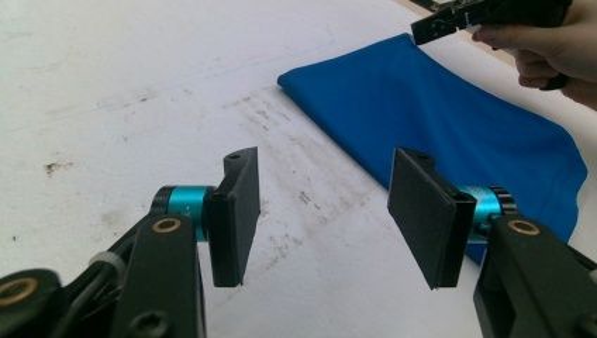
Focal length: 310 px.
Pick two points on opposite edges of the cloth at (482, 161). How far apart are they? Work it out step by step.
True span ≈ 24.0 cm
Endpoints: (318, 63), (577, 218)
Apparent span = √((577 - 318)² + (218 - 63)²) = 302 px
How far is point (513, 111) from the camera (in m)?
0.311
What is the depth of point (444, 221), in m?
0.078
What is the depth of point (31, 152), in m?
0.176
